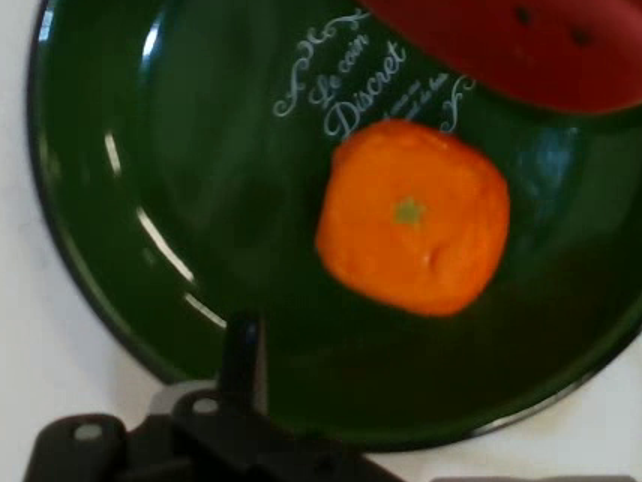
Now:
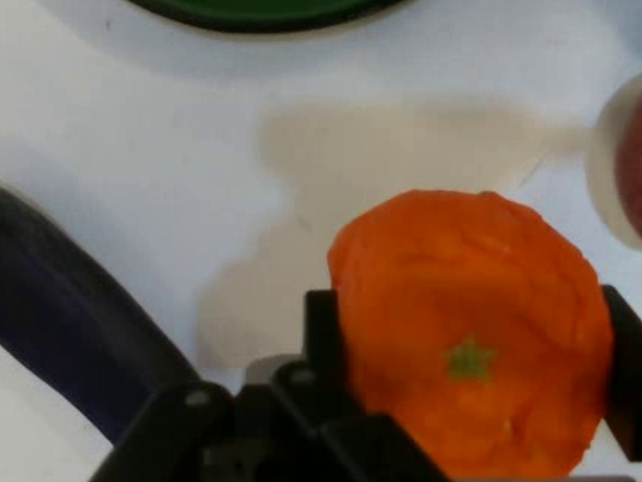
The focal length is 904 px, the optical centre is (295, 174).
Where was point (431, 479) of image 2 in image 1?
on the gripper
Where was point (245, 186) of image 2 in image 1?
out of view
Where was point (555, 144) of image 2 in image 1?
out of view
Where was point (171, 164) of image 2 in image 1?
out of view
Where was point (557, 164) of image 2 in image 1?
out of view
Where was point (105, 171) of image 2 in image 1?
out of view
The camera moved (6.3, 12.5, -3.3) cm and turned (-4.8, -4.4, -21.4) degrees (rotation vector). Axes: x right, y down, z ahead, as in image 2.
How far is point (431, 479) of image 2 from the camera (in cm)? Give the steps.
In image 1: it moves with the camera, so can't triangulate
Depth ≈ 10.2 cm
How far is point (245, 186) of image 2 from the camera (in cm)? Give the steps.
In image 1: out of view, so can't triangulate
Depth ≈ 35.1 cm
